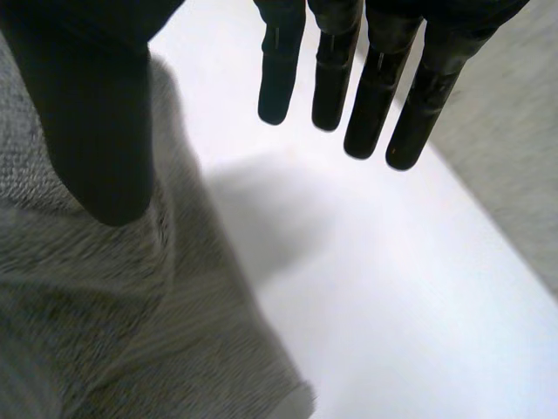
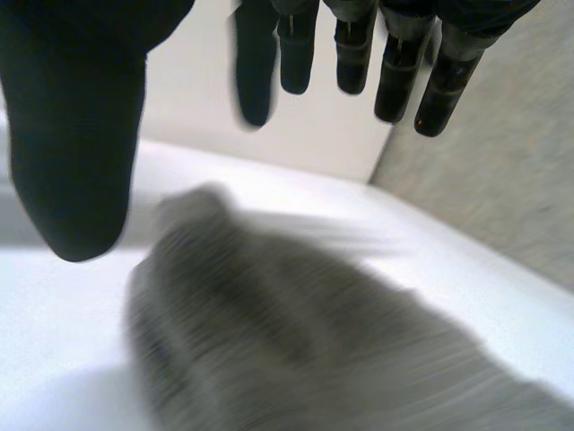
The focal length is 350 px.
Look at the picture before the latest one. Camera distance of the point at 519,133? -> Roughly 49.8 cm.
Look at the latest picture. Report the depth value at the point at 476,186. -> It's roughly 66.9 cm from the lens.
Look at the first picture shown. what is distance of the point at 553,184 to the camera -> Somewhere near 49.1 cm.
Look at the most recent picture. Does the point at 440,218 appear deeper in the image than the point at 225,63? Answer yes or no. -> yes
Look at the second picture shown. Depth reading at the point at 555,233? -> Roughly 56.2 cm from the viewpoint.
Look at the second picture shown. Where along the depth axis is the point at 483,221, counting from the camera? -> I'd say 65.2 cm.
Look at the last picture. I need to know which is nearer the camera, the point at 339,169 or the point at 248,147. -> Looks like the point at 248,147.
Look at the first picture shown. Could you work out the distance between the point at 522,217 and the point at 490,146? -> Roughly 12.2 cm.
